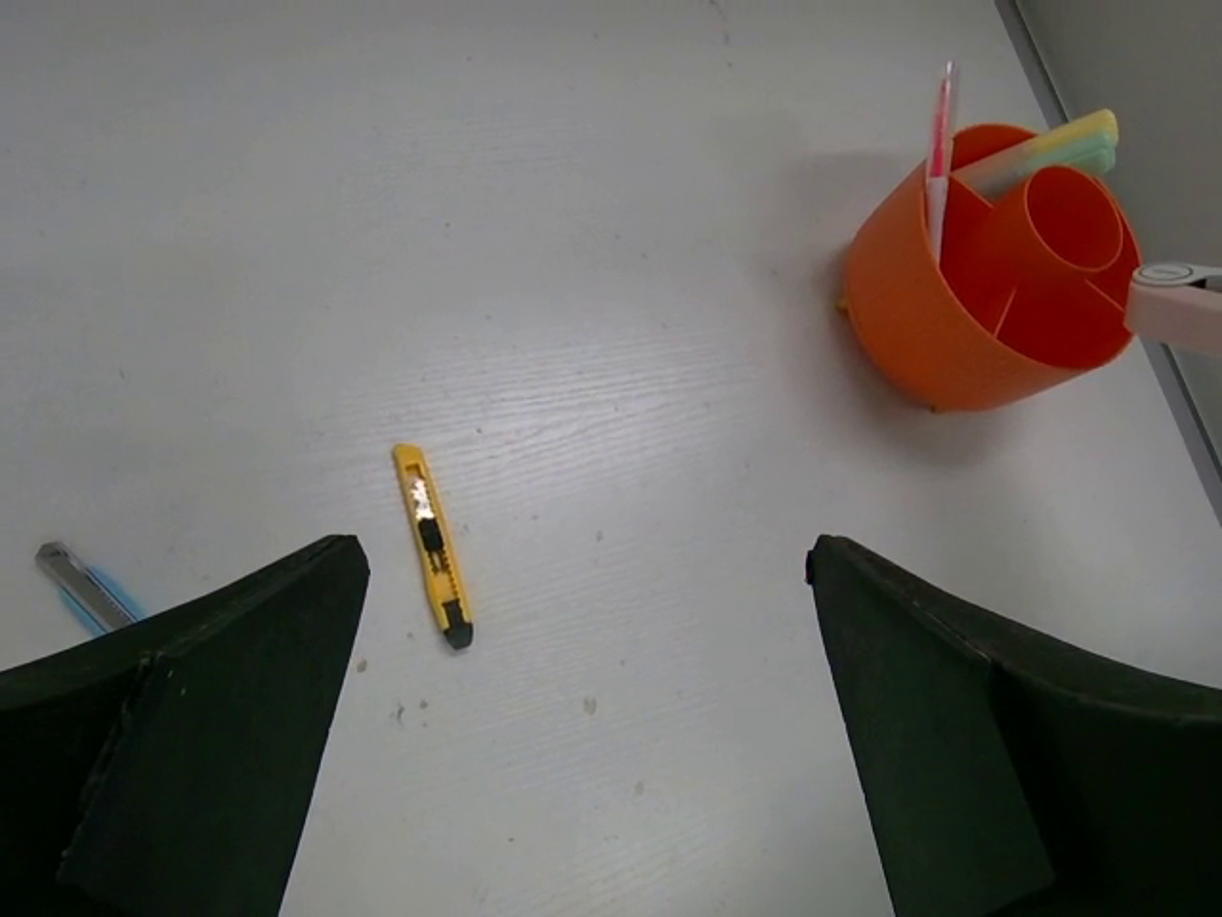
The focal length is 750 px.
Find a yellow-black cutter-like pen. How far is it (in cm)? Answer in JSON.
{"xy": [443, 581], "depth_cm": 35.4}
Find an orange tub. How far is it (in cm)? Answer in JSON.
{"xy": [1020, 314], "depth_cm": 41.2}
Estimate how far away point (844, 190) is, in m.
0.498
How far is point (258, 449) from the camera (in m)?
0.349
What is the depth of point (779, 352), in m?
0.449
